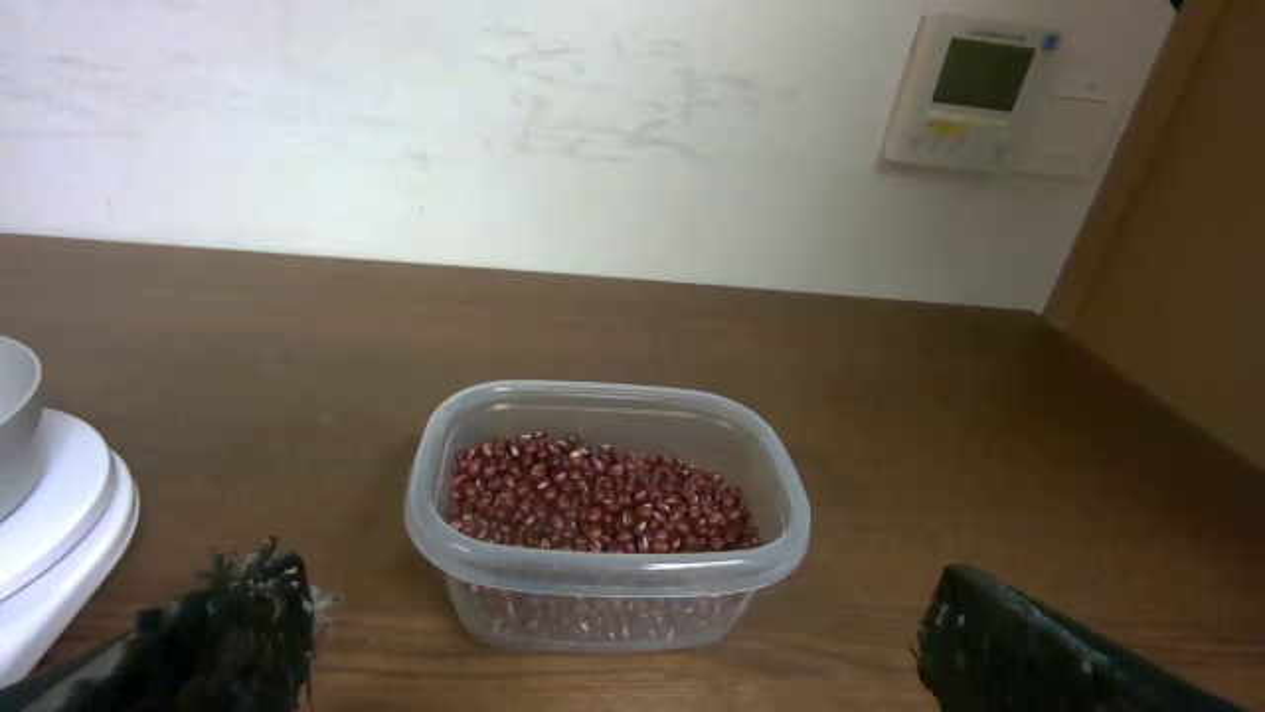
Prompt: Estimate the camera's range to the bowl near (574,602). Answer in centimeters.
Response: 24.2 cm

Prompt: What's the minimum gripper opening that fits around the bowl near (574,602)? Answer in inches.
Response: 6.1 in

